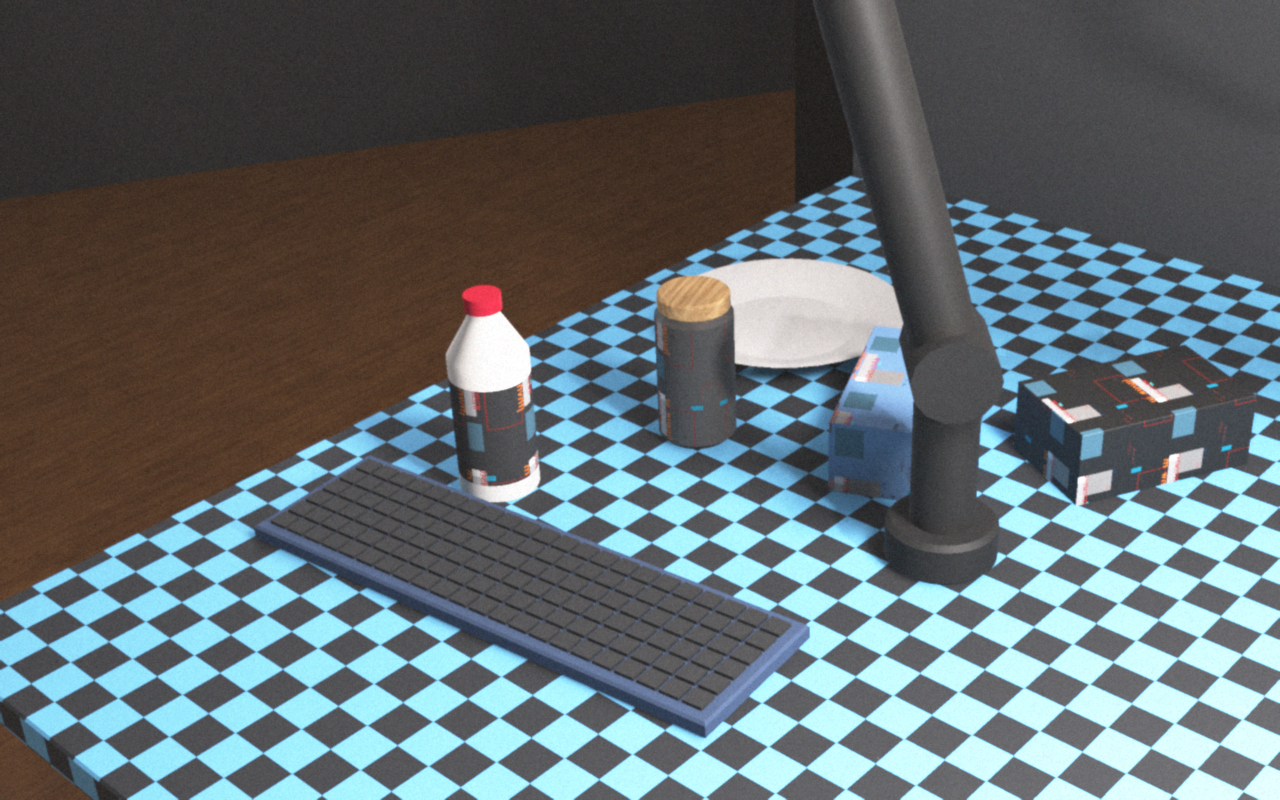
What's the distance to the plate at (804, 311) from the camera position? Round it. 1.7 meters
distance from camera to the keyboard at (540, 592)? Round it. 1.3 meters
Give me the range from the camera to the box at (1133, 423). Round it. 1.3 meters
